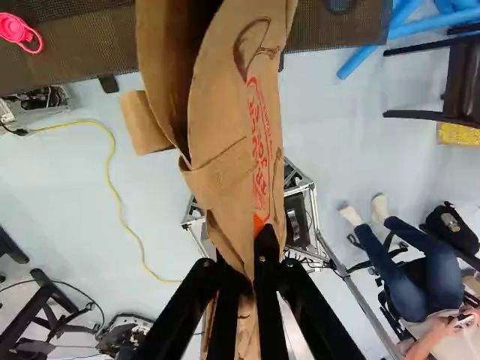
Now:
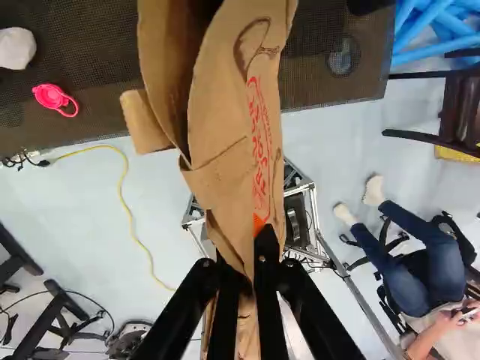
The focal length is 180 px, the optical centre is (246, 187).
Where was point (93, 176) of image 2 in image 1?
[78, 156]
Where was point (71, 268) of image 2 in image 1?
[58, 256]
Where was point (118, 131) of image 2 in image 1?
[85, 72]
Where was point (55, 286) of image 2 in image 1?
[41, 276]
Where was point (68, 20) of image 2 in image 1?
out of view
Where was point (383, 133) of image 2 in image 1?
[384, 114]
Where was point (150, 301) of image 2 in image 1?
[141, 294]
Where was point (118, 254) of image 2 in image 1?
[107, 242]
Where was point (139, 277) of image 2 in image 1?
[129, 267]
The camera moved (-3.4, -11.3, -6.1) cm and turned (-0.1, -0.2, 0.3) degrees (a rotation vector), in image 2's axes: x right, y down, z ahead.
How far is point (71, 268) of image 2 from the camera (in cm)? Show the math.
Same point in image 1: (58, 256)
Lens distortion: too large to triangulate
Depth by eye ≈ 138.2 cm
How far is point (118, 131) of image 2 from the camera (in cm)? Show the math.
Same point in image 1: (85, 72)
Lens distortion: too large to triangulate
Depth by eye ≈ 44.5 cm
